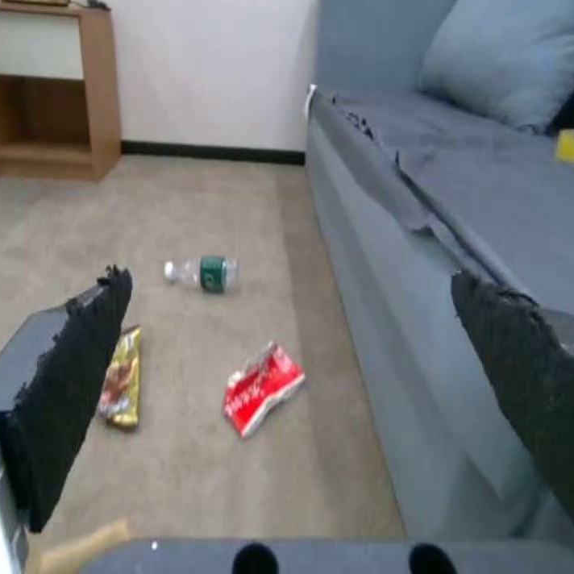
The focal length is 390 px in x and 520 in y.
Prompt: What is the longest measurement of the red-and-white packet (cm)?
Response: In the real world, the longest dimension of the red-and-white packet is about 15.8 cm.

